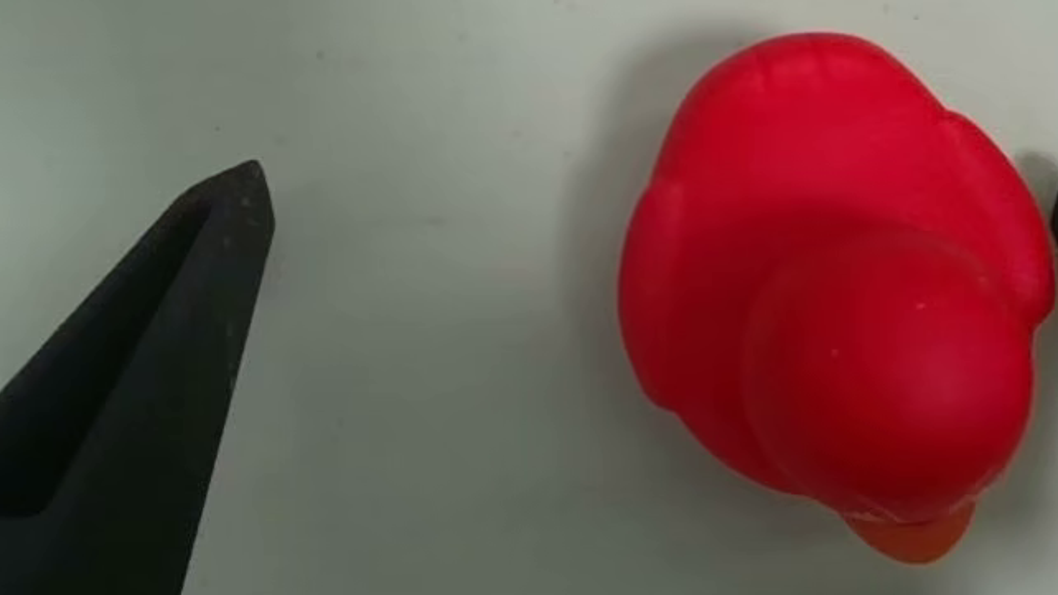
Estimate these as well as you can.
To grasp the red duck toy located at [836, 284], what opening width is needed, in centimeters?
~4.4 cm.
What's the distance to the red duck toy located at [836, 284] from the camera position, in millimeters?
~96 mm.
